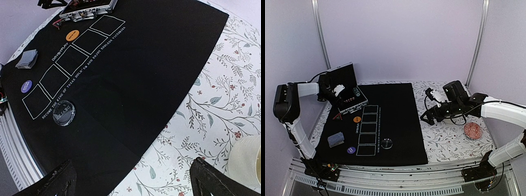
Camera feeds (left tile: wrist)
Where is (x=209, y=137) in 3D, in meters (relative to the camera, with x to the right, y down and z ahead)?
(0.151, 0.077, 0.233)

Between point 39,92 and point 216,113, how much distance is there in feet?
1.461

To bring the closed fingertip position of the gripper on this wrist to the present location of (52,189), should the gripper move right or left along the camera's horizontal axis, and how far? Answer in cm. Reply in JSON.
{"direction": "left", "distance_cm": 4.8}

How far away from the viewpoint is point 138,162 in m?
0.240

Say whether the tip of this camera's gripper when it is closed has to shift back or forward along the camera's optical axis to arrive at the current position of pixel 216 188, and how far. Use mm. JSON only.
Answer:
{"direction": "back", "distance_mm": 36}

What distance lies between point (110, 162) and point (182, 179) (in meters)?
0.141

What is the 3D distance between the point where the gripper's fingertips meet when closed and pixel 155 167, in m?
0.165

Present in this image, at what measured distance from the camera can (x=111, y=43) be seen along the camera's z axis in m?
0.351

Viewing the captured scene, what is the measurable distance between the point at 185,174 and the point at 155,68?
22.8 cm

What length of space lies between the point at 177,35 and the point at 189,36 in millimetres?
33

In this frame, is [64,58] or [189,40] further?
[64,58]

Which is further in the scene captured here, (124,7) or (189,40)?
(124,7)

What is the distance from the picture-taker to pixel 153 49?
0.321m

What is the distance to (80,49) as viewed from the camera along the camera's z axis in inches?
14.28

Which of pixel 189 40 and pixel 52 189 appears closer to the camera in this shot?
pixel 52 189

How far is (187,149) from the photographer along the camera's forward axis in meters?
0.234

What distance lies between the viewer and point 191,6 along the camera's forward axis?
0.363 metres

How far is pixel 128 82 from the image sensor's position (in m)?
0.301

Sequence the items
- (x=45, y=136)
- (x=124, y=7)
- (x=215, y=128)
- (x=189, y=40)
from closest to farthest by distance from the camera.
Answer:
(x=215, y=128)
(x=45, y=136)
(x=189, y=40)
(x=124, y=7)

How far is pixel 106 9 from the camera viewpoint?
0.375m

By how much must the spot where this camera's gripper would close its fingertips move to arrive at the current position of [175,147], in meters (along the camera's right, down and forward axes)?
(0.081, 0.041, 0.146)

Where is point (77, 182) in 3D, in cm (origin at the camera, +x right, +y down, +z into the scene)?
(-11.2, 17.6, 23.4)

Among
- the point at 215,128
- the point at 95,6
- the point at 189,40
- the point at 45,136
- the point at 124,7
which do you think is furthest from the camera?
the point at 124,7

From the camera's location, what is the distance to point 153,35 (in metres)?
0.338

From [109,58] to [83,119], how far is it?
0.158m

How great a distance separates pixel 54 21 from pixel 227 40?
2.078 ft

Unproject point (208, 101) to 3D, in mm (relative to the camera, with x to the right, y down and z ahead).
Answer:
(159, 8, 258)
